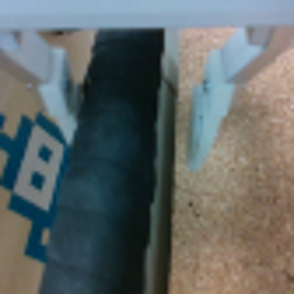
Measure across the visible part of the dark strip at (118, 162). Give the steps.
Physical span ~ 2.8 cm
Opposite edges: (71, 157), (151, 166)
Apparent span = sqrt((151 - 71)**2 + (166 - 157)**2) = 81 px
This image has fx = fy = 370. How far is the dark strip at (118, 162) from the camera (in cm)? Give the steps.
Distance from the camera = focal length * physical span / apparent span = 370 * 2.8 / 81 = 12.8 cm
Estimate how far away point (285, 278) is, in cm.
21.6
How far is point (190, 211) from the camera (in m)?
0.268
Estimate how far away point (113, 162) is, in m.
0.126
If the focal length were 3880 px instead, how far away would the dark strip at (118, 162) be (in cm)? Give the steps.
Distance from the camera = focal length * physical span / apparent span = 3880 * 2.8 / 81 = 134.1 cm
